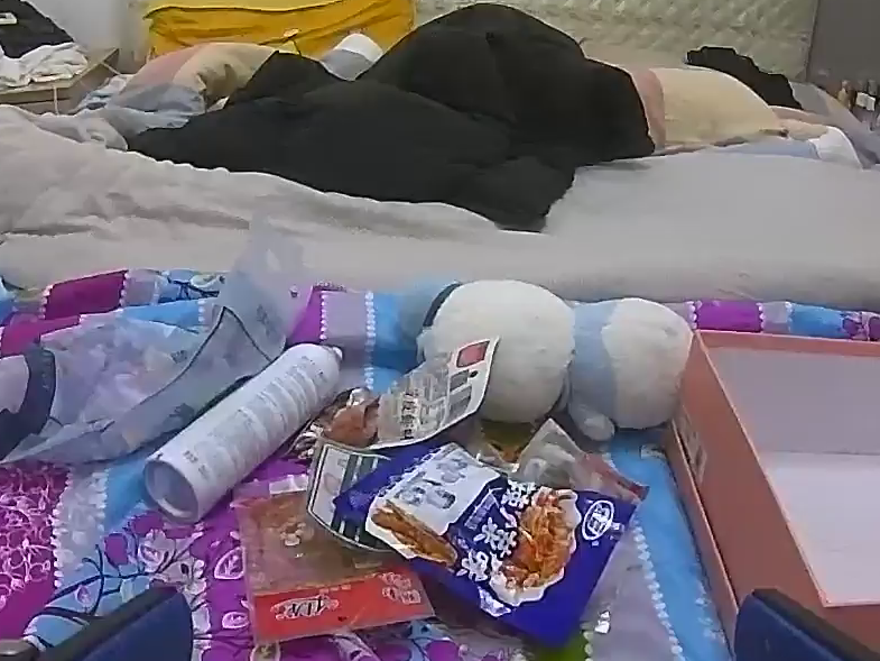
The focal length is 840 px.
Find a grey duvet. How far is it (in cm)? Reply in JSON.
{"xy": [468, 222], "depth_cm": 94.3}
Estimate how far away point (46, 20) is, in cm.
179.4
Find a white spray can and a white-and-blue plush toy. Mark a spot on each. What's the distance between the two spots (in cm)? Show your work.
White spray can: at (249, 427), depth ≈ 63.0 cm
White-and-blue plush toy: at (546, 359), depth ≈ 68.3 cm
Difference across the image ≈ 23.8 cm
Depth difference = 68.3 − 63.0 = 5.3 cm
Straight-line distance = √(difference across the image² + depth difference²) = √(23.8² + 5.3²) = 24.4 cm
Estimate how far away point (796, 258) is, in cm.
92.2
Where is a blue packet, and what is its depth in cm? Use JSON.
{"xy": [507, 539], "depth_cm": 53.9}
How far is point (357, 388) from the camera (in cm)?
73.5
